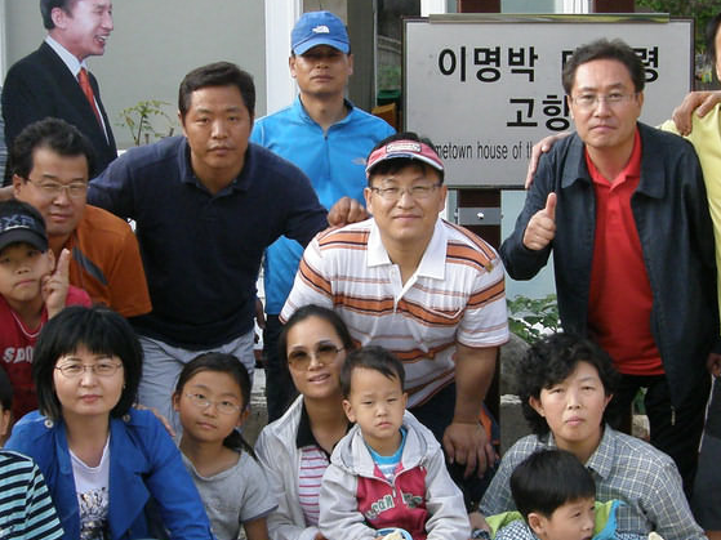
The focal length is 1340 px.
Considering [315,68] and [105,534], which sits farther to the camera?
[315,68]

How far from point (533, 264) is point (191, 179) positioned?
1.07m

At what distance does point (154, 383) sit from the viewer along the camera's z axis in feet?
13.5

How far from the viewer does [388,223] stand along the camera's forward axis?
3656mm

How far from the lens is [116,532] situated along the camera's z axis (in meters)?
3.43

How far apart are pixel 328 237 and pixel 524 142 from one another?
1.33 metres

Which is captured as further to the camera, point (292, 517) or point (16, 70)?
point (16, 70)

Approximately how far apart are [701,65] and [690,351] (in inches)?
414

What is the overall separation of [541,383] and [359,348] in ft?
1.70

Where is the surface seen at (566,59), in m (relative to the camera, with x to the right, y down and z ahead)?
(0.75, -0.77, 4.90)

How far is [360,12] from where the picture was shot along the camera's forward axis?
8451 mm

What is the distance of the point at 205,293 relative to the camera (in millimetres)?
4125

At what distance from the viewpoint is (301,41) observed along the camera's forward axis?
4.56m

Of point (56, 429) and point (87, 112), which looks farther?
point (87, 112)

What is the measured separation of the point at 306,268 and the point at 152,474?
745 millimetres

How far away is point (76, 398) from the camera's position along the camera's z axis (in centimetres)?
332

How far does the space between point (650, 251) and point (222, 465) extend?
4.32ft

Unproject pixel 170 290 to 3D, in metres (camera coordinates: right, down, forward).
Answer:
(-0.59, 0.06, 4.14)

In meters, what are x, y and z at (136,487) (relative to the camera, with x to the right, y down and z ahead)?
(-0.58, 0.56, 3.43)

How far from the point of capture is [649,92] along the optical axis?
196 inches

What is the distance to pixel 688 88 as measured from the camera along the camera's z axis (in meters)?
5.00
